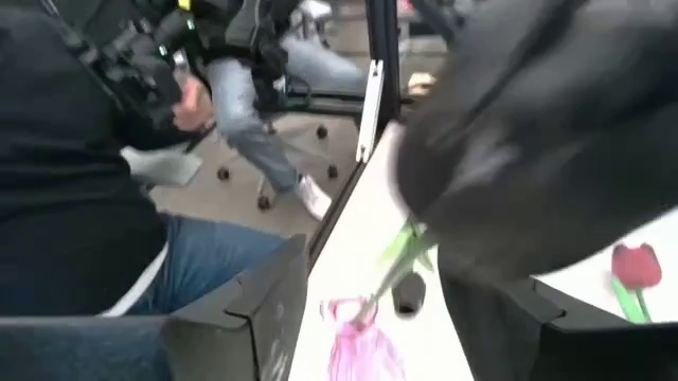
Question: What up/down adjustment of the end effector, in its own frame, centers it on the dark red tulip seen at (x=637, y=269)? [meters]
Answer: For the arm to point straight at the dark red tulip seen at (x=637, y=269), its up/down shift in the gripper's own frame is 0.125 meters down.

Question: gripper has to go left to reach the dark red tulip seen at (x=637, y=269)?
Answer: No

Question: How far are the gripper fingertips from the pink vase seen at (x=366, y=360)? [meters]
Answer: About 0.163 meters from the pink vase seen at (x=366, y=360).

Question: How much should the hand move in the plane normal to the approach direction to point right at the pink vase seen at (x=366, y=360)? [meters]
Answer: The in-plane displacement from the gripper axis to the pink vase seen at (x=366, y=360) amounts to 0.005 meters right and 0.138 meters down.

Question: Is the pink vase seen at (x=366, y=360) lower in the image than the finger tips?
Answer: Yes.

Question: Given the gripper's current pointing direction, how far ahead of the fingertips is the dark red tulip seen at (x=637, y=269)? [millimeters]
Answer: Approx. 180 millimeters.

